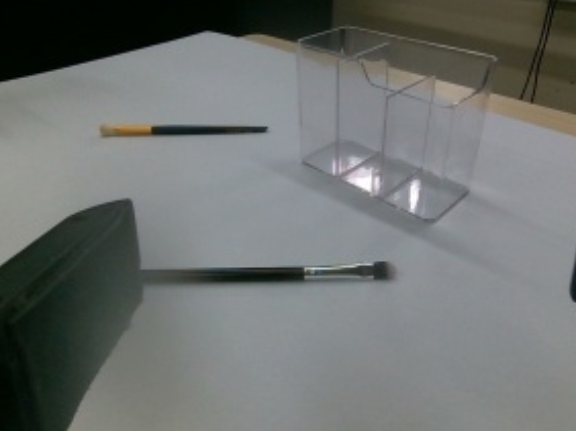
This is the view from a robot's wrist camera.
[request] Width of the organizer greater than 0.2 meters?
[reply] No
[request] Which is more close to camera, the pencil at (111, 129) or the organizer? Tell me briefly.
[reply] That would be the organizer.
